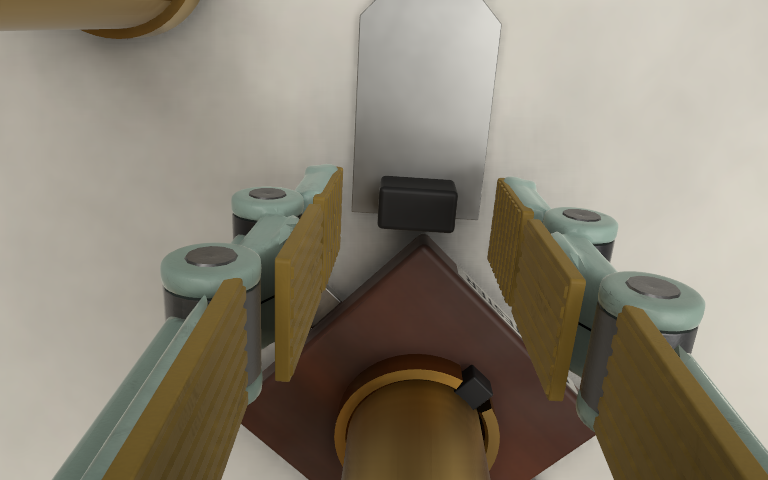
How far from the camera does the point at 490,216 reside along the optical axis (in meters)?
0.248

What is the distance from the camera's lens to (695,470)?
0.280 ft

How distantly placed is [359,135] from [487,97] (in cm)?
5.2

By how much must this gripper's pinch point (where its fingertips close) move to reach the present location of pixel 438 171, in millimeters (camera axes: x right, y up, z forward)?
(11, 26, 41)

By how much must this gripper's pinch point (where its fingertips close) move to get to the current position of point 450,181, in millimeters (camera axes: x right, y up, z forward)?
(15, 22, 37)

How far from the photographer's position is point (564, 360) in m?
0.138

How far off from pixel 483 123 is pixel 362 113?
0.048 meters

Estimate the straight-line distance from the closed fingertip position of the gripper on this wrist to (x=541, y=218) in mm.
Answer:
42

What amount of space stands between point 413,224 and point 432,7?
8.1cm

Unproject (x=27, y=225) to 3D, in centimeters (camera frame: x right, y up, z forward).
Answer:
(-15.4, 0.6, 25.6)

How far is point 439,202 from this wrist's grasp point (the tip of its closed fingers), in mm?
29

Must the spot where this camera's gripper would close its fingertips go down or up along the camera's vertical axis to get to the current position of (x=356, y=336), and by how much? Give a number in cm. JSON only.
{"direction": "down", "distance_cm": 4.2}

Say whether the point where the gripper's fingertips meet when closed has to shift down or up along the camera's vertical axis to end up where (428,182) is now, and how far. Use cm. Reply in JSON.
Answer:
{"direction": "up", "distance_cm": 2.1}

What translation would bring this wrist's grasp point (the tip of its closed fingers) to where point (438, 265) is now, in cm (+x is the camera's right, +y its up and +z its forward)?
(1.0, -1.2, 3.8)

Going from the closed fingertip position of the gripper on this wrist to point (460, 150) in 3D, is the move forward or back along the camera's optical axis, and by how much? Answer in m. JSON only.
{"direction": "forward", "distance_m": 0.038}

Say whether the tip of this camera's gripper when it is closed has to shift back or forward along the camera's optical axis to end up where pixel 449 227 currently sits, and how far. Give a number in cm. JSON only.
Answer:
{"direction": "forward", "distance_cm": 2.8}

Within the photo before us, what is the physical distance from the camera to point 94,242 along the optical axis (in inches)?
10.16

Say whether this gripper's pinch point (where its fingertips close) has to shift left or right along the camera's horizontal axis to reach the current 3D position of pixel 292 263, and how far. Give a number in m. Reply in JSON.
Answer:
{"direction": "left", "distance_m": 0.032}

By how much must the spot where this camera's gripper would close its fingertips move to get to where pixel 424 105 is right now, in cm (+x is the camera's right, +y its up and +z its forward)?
(0.4, 5.1, 3.2)

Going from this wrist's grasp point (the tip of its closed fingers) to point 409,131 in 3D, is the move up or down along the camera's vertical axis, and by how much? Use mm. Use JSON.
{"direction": "up", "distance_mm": 41}
